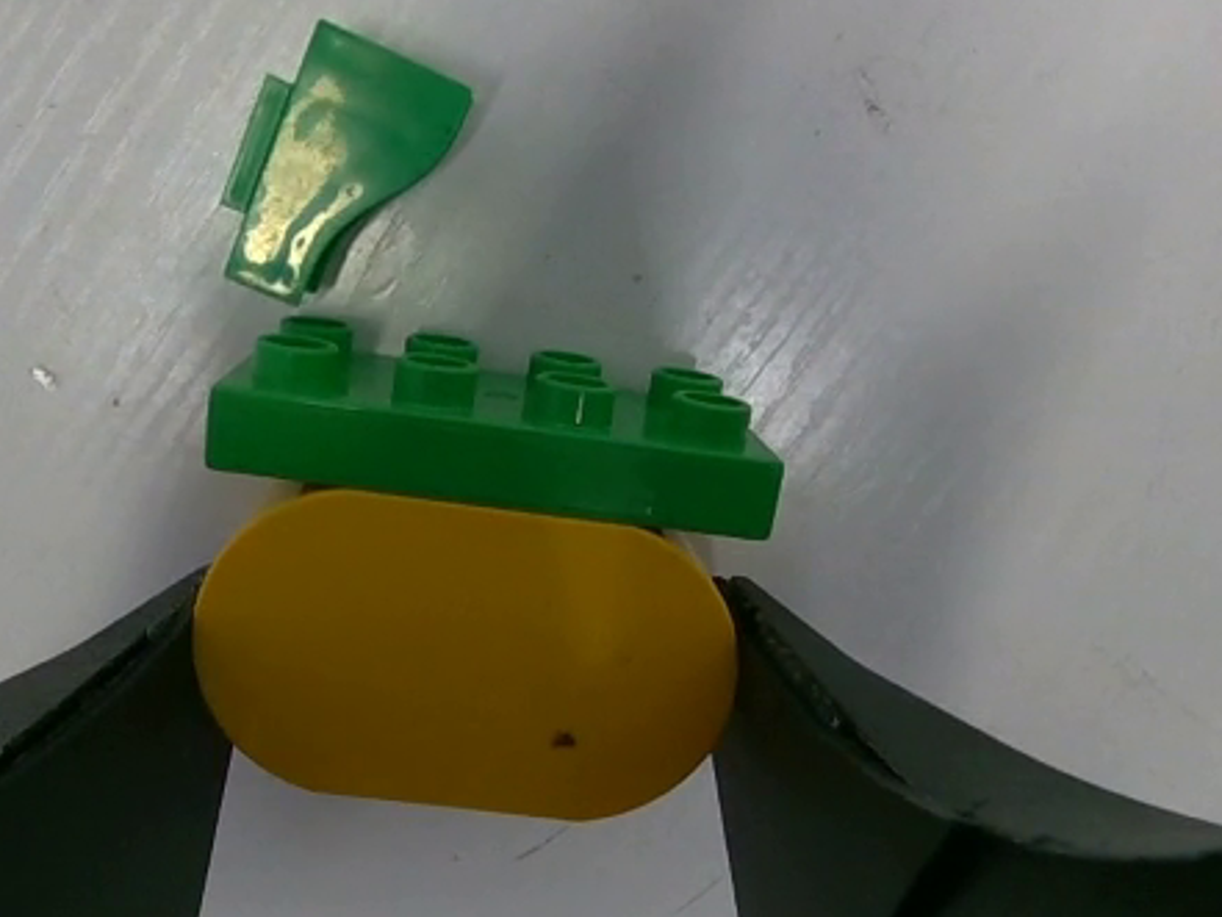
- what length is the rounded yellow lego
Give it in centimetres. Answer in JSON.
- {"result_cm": 6.0}
